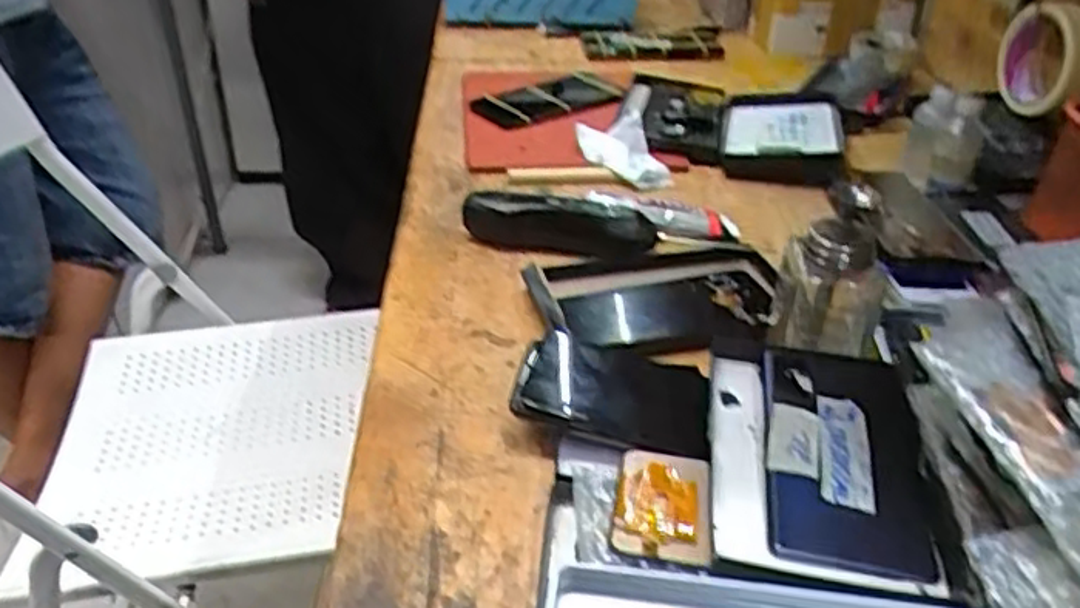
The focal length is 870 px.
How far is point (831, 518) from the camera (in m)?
0.428
